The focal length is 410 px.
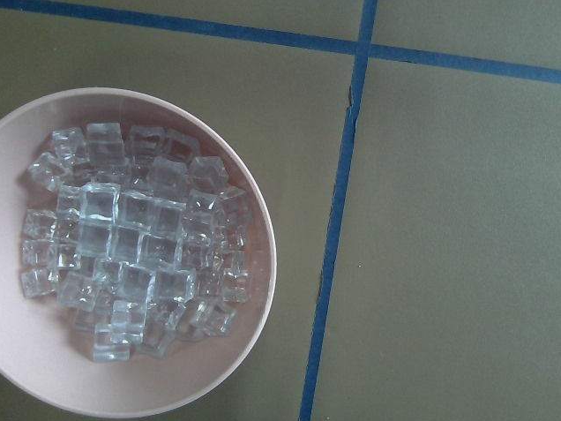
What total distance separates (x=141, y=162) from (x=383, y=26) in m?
0.208

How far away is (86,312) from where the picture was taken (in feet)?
0.980

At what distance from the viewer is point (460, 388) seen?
1.153 ft

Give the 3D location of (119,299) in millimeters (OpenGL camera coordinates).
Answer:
(-116, -64, -293)

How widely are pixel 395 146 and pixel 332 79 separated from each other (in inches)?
2.85

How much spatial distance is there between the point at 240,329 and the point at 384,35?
0.797ft

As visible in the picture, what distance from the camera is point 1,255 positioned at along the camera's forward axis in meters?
0.284

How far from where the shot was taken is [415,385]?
1.154 feet

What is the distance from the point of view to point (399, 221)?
333mm

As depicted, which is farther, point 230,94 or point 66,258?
point 230,94

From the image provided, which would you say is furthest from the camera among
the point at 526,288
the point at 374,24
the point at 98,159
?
the point at 526,288

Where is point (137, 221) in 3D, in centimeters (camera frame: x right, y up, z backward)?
(-10.0, -0.7, -28.4)

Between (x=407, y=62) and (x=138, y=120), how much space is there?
206mm

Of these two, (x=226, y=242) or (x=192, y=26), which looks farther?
(x=192, y=26)

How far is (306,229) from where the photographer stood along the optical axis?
335mm

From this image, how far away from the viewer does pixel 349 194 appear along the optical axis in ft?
1.084

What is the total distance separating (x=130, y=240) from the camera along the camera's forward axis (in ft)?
0.939

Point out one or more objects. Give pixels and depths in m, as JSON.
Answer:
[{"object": "pink bowl", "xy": [259, 264], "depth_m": 0.277}]
